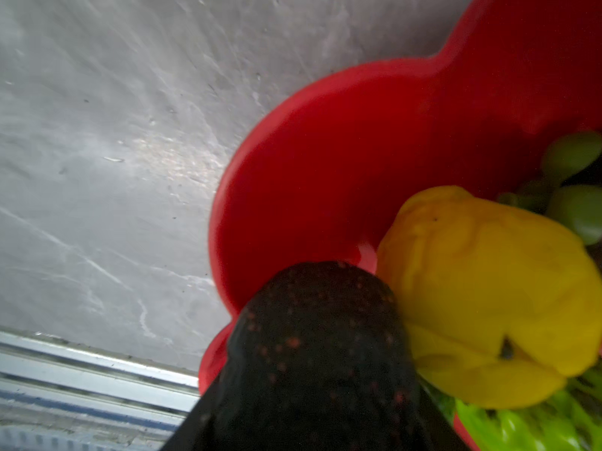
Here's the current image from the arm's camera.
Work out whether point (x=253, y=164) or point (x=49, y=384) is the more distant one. Point (x=49, y=384)
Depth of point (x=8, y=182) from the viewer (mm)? 118 mm
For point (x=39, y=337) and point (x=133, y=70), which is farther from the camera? Point (x=39, y=337)
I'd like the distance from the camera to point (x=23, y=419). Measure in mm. 196 mm
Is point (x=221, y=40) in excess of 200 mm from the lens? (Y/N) N
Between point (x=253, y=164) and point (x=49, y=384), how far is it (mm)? 238 mm
